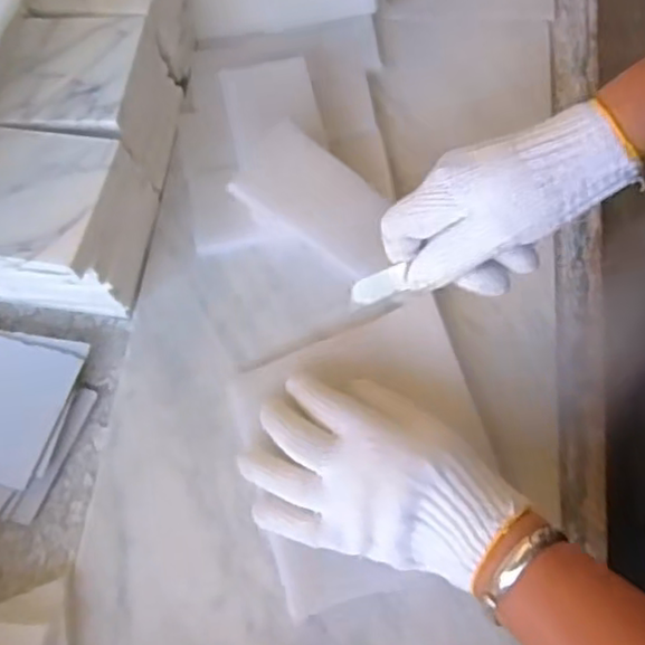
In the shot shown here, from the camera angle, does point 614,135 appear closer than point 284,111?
Yes

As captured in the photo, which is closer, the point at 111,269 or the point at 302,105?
the point at 111,269

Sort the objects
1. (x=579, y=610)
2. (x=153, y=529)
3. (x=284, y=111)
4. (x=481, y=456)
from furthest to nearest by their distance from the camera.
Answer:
(x=284, y=111) > (x=153, y=529) > (x=481, y=456) > (x=579, y=610)

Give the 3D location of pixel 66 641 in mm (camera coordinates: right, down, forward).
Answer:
(-156, 194, 444)

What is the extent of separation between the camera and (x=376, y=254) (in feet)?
1.699

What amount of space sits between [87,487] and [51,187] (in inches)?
8.16

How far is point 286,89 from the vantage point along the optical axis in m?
0.571

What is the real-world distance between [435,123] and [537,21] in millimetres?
136

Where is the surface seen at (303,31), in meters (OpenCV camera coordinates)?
(-0.016, -0.247, 0.602)

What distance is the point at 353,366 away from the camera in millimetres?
482

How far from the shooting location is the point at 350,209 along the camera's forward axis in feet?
1.686

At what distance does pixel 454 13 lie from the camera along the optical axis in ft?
2.035

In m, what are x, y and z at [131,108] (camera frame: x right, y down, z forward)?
(-0.139, -0.156, 0.516)

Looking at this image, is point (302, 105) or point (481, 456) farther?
point (302, 105)

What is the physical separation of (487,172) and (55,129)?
11.95 inches

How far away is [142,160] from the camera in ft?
1.773

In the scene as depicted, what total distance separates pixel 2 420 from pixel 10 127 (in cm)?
20.8

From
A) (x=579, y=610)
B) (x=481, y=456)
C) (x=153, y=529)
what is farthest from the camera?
(x=153, y=529)

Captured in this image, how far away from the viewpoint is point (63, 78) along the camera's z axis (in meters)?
0.514

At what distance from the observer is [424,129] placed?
57.5 cm

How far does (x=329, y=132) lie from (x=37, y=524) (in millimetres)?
357

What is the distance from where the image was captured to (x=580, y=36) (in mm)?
606

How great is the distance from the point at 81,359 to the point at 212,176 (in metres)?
0.174
